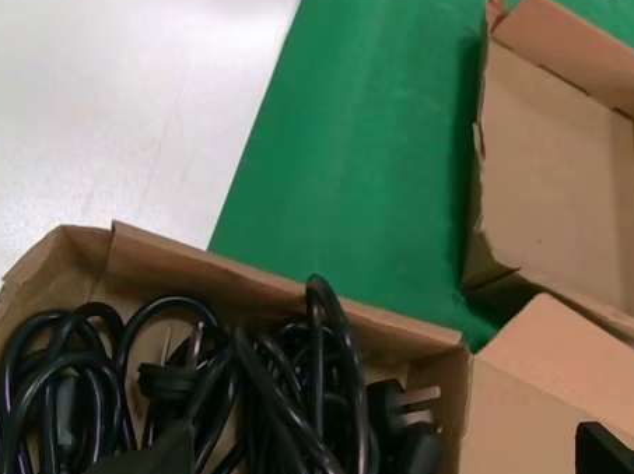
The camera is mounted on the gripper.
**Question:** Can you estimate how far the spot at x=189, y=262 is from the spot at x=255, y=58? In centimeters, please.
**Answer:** I'd say 18.2 cm.

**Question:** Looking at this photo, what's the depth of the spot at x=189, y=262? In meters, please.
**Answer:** Around 0.241 m.

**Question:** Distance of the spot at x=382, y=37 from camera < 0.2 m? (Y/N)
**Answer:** N.

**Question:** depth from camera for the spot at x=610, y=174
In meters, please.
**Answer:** The camera is 0.458 m from the spot at x=610, y=174.

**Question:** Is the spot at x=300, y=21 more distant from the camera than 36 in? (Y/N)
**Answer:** N.

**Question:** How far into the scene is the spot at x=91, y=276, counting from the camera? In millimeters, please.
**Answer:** I'd estimate 271 mm.

